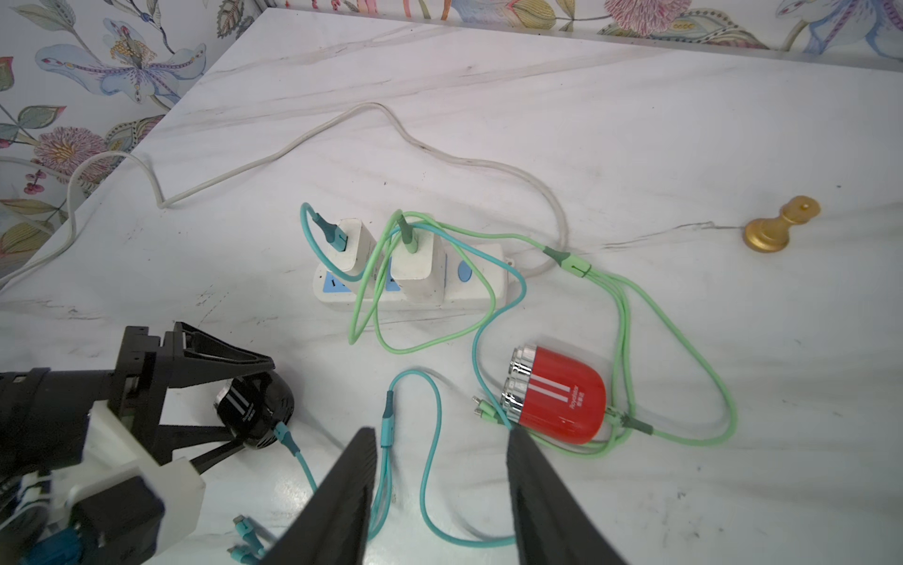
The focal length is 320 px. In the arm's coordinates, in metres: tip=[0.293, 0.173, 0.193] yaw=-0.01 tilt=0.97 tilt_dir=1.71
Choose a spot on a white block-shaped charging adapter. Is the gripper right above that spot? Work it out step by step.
White block-shaped charging adapter: pixel (349, 260)
Spot straight below the gripper: (489, 451)
Error right in the picture ≈ -0.092 m
Error up in the picture ≈ 0.121 m
Picture right, in the arm's axes = (cos(yaw), sin(yaw)) = (cos(-0.01), sin(-0.01)) = (1.000, -0.010)
Picture up, in the arm's axes = (-sin(yaw), cos(yaw)) = (0.010, 1.000)
Move = error right × picture right + error up × picture up = -0.092 × (1.000, -0.010) + 0.121 × (0.010, 1.000) = (-0.091, 0.122) m
Target = tip + move = (0.293, 0.173) + (-0.091, 0.122) = (0.202, 0.295) m
Length of the move = √((-0.091)² + 0.122²) = 0.152 m
Lined up (within 0.02 m)? 0.152 ≥ 0.02, so no
